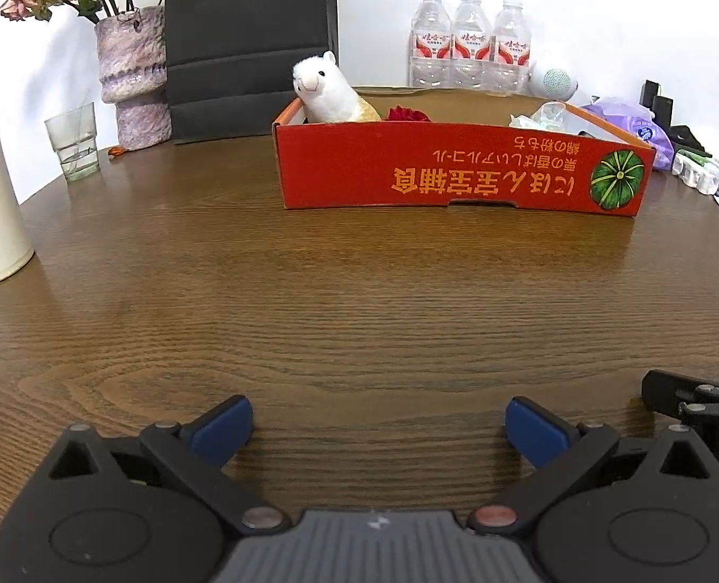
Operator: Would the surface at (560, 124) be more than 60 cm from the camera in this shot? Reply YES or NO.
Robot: NO.
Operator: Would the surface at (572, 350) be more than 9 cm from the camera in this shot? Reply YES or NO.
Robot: YES.
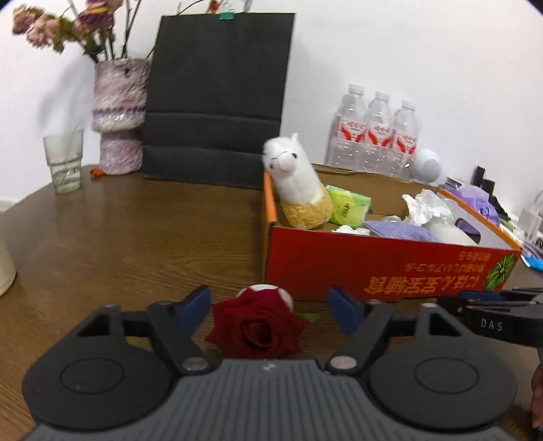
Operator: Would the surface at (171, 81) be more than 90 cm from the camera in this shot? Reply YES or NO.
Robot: NO.
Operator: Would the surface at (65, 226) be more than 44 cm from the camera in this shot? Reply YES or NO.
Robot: NO.
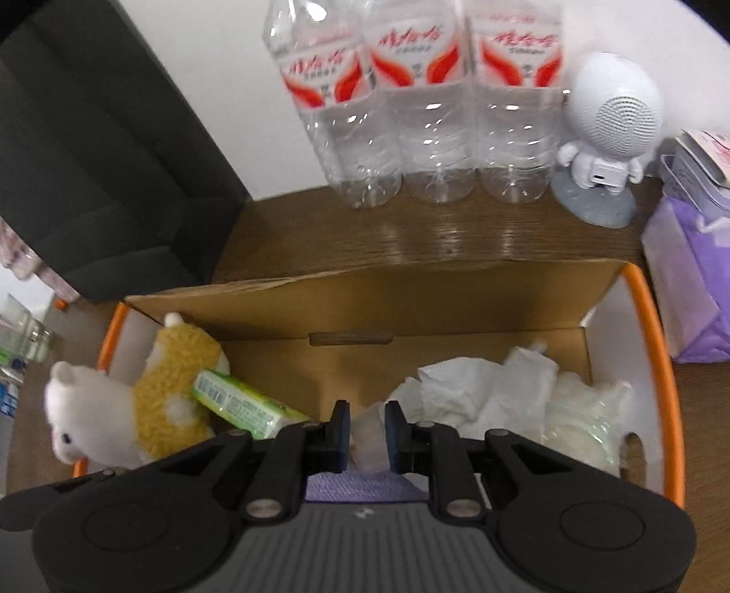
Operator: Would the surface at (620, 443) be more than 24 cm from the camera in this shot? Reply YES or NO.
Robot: NO.
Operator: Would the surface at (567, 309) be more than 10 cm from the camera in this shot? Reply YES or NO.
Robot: YES.
